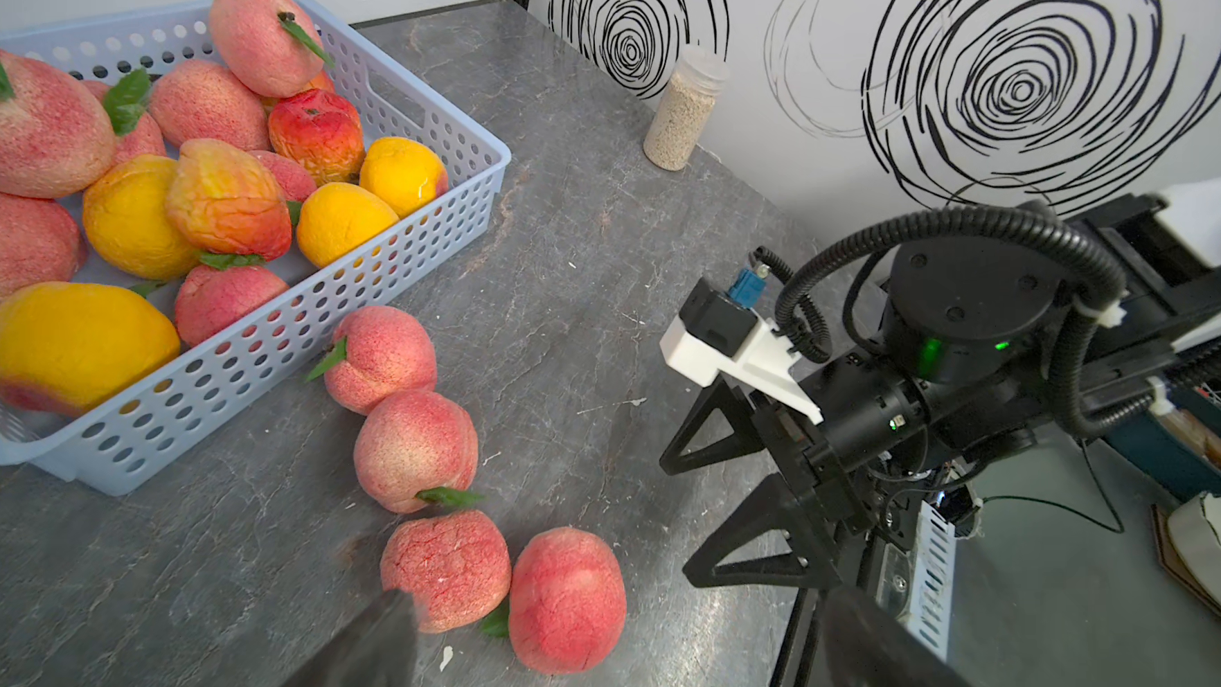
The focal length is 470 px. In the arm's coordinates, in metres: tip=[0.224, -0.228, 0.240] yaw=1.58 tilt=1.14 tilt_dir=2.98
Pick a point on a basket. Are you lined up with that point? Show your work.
Basket: at (107, 450)
Where the gripper would land if lowered straight down: (480, 678)
Gap right in the picture ≈ -0.198 m
Gap up in the picture ≈ 0.080 m
Picture right, in the arm's axes = (cos(yaw), sin(yaw)) = (cos(1.58), sin(1.58)) = (-0.009, 1.000)
Picture up, in the arm's axes = (-sin(yaw), cos(yaw)) = (-1.000, -0.009)
Move = gap right × picture right + gap up × picture up = -0.198 × (-0.009, 1.000) + 0.080 × (-1.000, -0.009) = (-0.078, -0.199) m
Goal = tip + move = (0.224, -0.228) + (-0.078, -0.199) = (0.146, -0.427) m
Distance to move = √((-0.078)² + (-0.199)²) = 0.214 m
Lined up (within 0.02 m)? 0.214 ≥ 0.02, so no
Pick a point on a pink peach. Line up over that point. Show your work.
Pink peach: at (417, 444)
Where the gripper would land if lowered straight down: (480, 678)
Gap right in the picture ≈ -0.060 m
Gap up in the picture ≈ 0.097 m
Picture right, in the arm's axes = (cos(yaw), sin(yaw)) = (cos(1.58), sin(1.58)) = (-0.009, 1.000)
Picture up, in the arm's axes = (-sin(yaw), cos(yaw)) = (-1.000, -0.009)
Move = gap right × picture right + gap up × picture up = -0.060 × (-0.009, 1.000) + 0.097 × (-1.000, -0.009) = (-0.096, -0.061) m
Goal = tip + move = (0.224, -0.228) + (-0.096, -0.061) = (0.128, -0.289) m
Distance to move = √((-0.096)² + (-0.061)²) = 0.114 m
Lined up before moving (within 0.02 m)? 0.114 ≥ 0.02, so no
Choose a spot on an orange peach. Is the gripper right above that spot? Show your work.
Orange peach: at (228, 210)
Where the gripper would land if lowered straight down: (480, 678)
Gap right in the picture ≈ -0.191 m
Gap up in the picture ≈ 0.205 m
Picture right, in the arm's axes = (cos(yaw), sin(yaw)) = (cos(1.58), sin(1.58)) = (-0.009, 1.000)
Picture up, in the arm's axes = (-sin(yaw), cos(yaw)) = (-1.000, -0.009)
Move = gap right × picture right + gap up × picture up = -0.191 × (-0.009, 1.000) + 0.205 × (-1.000, -0.009) = (-0.203, -0.193) m
Goal = tip + move = (0.224, -0.228) + (-0.203, -0.193) = (0.021, -0.421) m
Distance to move = √((-0.203)² + (-0.193)²) = 0.280 m
Lined up (within 0.02 m)? 0.280 ≥ 0.02, so no
